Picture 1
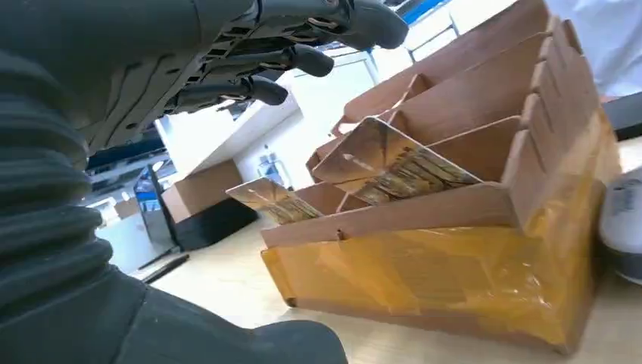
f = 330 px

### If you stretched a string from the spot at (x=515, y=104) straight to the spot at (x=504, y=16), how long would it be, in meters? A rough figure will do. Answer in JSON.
{"value_m": 0.06}

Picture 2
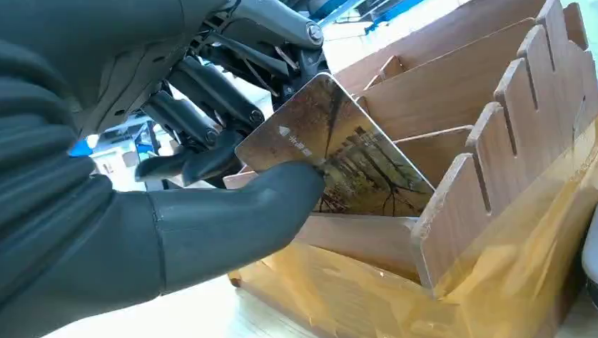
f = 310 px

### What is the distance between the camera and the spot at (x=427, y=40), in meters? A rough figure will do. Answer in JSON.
{"value_m": 0.21}

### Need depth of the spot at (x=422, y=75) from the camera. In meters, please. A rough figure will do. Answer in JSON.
{"value_m": 0.17}

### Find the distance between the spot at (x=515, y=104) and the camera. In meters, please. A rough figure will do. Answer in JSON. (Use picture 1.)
{"value_m": 0.18}

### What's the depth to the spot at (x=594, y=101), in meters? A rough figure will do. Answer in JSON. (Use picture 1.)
{"value_m": 0.18}

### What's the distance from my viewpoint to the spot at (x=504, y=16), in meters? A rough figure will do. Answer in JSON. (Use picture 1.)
{"value_m": 0.20}

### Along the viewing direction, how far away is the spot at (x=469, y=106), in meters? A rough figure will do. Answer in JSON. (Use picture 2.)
{"value_m": 0.16}

